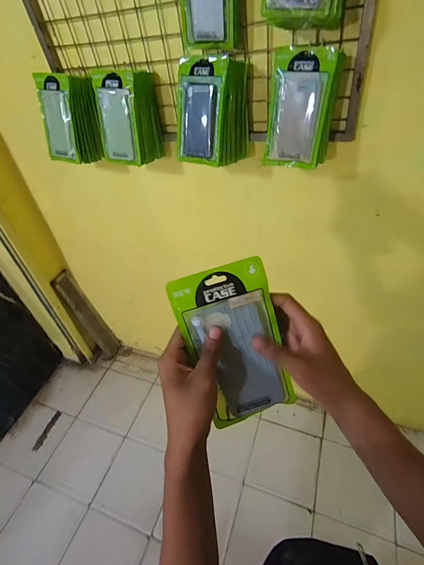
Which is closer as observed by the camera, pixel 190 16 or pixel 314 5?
pixel 314 5

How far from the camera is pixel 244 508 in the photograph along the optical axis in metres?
1.353

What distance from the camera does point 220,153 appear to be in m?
0.728

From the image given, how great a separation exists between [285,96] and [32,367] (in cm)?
181.8

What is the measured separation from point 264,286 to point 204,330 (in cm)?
8.7

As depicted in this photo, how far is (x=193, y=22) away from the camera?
2.146 feet

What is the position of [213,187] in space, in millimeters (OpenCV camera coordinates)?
(4, -301, 985)

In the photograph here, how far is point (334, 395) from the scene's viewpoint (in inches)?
13.54

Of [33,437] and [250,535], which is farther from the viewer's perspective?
[33,437]

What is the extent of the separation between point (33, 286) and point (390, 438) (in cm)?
149.4

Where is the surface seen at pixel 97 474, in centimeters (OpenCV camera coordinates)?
(-54.1, 90.8, 147.1)

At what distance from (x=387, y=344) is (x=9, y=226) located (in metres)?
1.628

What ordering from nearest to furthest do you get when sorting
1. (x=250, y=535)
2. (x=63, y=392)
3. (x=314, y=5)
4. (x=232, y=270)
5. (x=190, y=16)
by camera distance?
(x=232, y=270)
(x=314, y=5)
(x=190, y=16)
(x=250, y=535)
(x=63, y=392)

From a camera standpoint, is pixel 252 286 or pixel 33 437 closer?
pixel 252 286

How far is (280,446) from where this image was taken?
1539 mm

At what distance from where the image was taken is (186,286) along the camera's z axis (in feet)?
1.172

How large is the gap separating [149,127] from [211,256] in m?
0.503

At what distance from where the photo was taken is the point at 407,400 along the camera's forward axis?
1452 mm

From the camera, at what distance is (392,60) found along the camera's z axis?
64.0 cm

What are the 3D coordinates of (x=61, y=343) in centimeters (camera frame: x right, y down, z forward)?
(-84.3, 34.0, 175.1)

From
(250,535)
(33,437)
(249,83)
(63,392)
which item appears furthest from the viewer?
(63,392)

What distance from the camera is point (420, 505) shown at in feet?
1.127

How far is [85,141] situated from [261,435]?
4.951 ft
